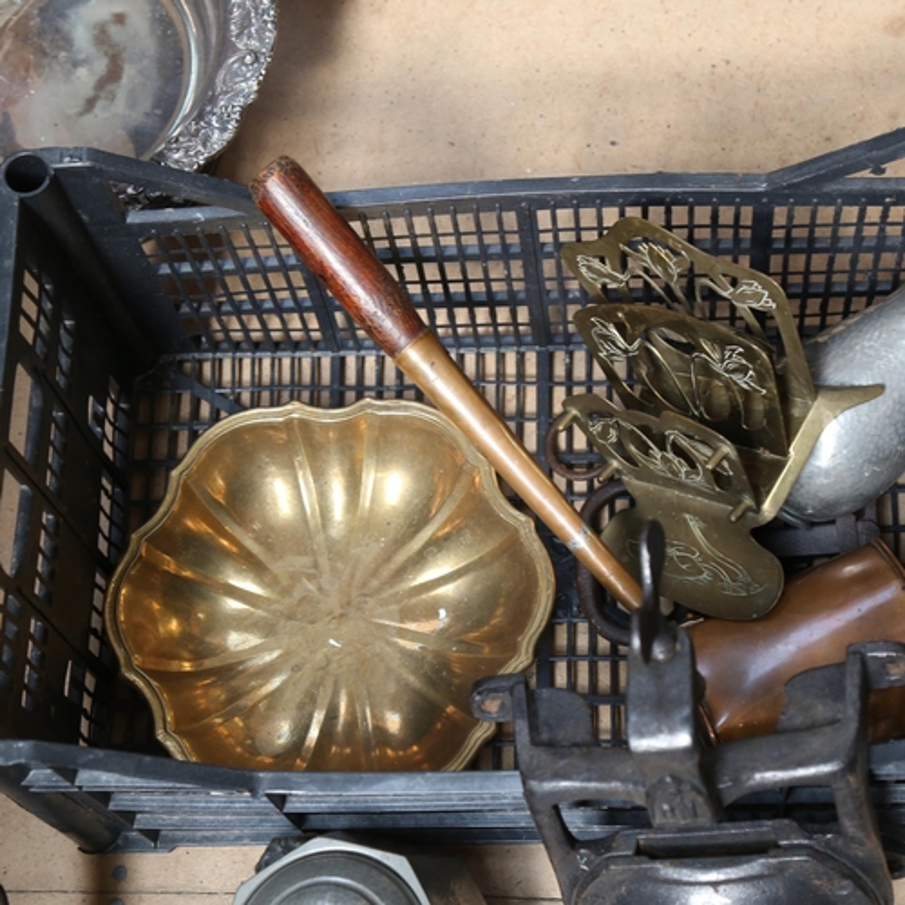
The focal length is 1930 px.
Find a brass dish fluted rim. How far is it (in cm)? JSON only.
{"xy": [328, 417], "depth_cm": 106.2}
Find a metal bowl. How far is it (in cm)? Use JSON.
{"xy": [328, 592], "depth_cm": 106.5}
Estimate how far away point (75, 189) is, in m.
0.998
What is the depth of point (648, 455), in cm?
97.1
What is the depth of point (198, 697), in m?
1.038
